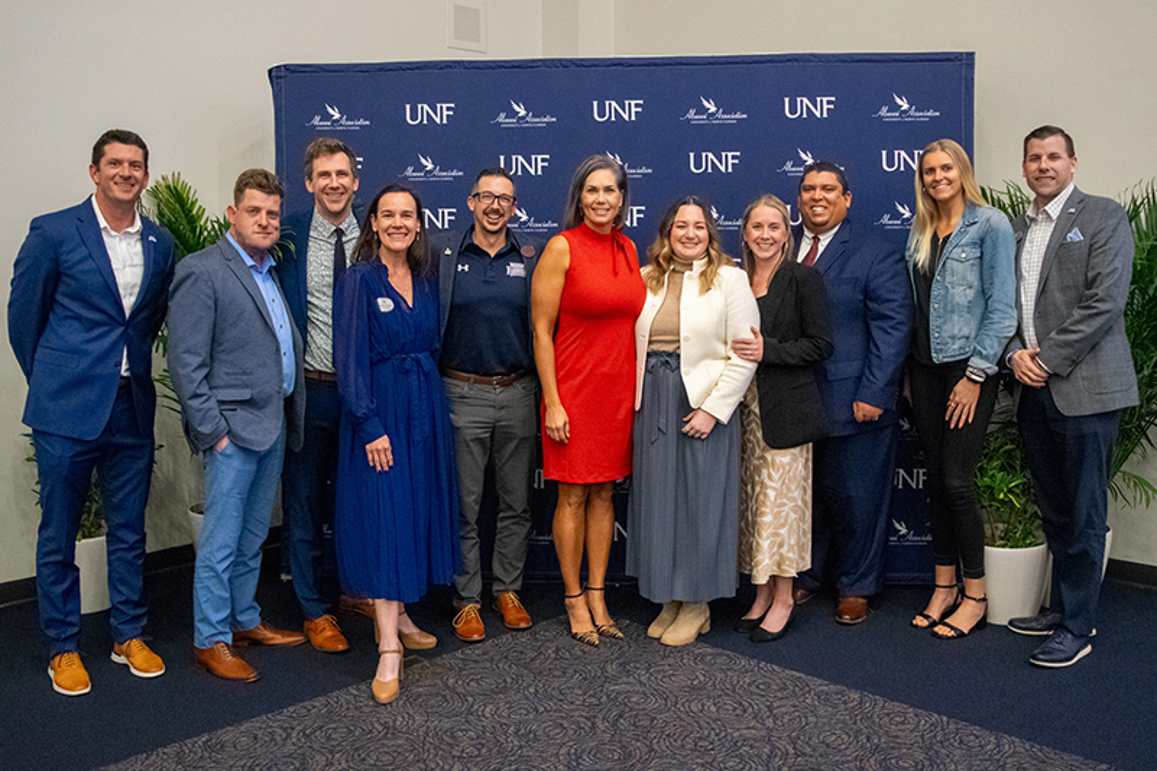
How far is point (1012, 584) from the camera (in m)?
3.553
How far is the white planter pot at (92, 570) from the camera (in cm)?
378.7
